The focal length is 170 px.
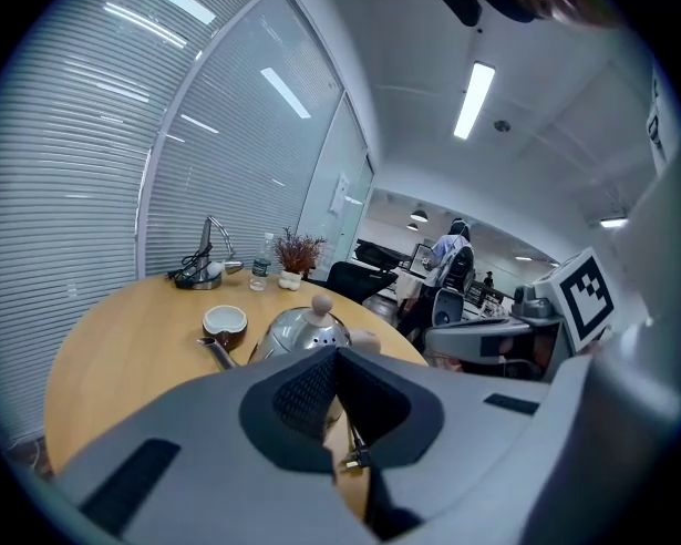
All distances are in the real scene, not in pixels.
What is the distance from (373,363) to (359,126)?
7.730 feet

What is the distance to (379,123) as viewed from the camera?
2063 millimetres

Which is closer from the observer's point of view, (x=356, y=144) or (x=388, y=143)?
(x=356, y=144)

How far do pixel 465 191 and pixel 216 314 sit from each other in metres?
3.950

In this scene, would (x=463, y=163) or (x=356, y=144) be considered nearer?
(x=356, y=144)

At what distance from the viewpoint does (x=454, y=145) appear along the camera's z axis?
8.074 ft

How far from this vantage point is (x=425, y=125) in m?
2.352

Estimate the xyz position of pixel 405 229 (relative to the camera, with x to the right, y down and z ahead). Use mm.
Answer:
(1642, -1066, 3982)

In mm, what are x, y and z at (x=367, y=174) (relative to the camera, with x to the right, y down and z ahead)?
(467, -1695, 2627)

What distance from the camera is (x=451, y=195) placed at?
274.5 cm

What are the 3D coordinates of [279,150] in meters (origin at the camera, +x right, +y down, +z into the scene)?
(-0.369, -0.749, 0.847)

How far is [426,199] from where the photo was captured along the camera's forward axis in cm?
290.0

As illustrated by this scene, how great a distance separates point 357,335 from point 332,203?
71.22 inches

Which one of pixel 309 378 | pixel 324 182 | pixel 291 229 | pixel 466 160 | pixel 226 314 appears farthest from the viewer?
pixel 466 160

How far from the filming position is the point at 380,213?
4.023 metres

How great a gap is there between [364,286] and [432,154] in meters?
3.315

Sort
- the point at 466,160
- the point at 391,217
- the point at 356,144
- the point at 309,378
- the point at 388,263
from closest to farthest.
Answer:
the point at 309,378 → the point at 388,263 → the point at 356,144 → the point at 466,160 → the point at 391,217

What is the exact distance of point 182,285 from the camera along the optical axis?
42.0 cm

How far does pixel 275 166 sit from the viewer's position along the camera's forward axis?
881 mm

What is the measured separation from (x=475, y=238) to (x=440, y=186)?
1992 mm

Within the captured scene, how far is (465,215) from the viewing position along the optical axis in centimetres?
276.7

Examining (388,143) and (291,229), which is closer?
(291,229)

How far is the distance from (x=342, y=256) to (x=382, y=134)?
230.3 centimetres
